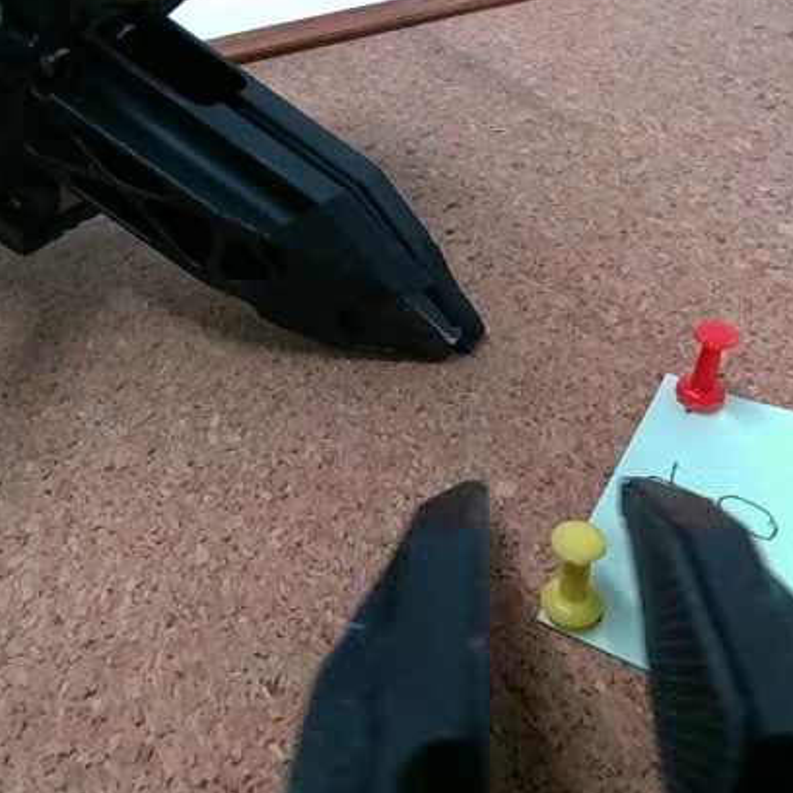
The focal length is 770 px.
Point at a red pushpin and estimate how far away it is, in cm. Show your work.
Location: (704, 395)
Endpoints: (696, 411), (716, 321)
Span in the image = sqrt((716 - 696)^2 + (411 - 321)^2) = 92 px
True span: about 1.4 cm
Distance = focal length * true span / span in the image = 770 * 1.4 / 92 = 11.7 cm
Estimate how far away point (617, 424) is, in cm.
12.4
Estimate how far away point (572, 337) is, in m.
0.138
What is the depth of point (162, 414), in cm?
13.0
